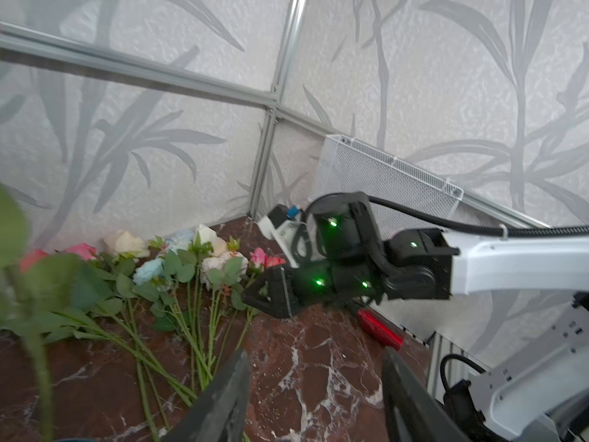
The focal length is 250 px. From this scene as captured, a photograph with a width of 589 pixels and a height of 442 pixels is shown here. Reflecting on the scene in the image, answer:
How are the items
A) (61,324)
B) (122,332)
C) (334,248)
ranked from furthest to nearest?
(122,332) > (61,324) > (334,248)

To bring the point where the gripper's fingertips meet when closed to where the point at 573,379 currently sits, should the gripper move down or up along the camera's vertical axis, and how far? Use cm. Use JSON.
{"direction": "down", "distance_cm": 12.8}

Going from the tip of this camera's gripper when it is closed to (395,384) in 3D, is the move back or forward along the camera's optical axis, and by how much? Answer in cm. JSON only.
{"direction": "back", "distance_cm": 2.1}

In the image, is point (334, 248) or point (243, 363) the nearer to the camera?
point (243, 363)

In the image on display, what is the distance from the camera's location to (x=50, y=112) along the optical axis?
45.2 centimetres

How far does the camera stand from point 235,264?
1.962ft

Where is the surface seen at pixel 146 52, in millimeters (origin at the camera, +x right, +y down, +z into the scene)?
(-286, -308, 509)

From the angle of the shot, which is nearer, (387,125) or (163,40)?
(163,40)

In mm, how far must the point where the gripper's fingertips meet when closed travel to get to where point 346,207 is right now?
205

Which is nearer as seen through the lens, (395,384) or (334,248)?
(395,384)

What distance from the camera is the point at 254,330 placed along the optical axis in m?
0.544

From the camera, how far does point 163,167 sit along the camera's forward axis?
64.9 cm

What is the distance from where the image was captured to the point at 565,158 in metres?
0.461

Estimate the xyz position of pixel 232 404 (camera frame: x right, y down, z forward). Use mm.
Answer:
(-19, 52, 77)

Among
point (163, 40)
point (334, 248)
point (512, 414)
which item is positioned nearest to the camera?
point (334, 248)

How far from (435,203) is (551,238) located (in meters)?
0.336

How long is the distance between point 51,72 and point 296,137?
552 millimetres

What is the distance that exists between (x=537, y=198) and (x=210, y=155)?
2.705 feet

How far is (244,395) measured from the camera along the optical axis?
0.295 ft

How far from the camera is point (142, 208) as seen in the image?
65.6cm

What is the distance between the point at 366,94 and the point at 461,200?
358mm

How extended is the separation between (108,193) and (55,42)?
272mm

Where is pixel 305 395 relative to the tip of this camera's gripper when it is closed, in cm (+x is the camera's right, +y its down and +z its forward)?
(1.5, 24.8, 36.2)

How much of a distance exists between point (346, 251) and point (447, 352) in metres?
0.574

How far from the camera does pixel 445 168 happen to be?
1.932 ft

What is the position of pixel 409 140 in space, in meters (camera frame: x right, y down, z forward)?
(0.303, -0.198, 0.625)

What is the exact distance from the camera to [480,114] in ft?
1.727
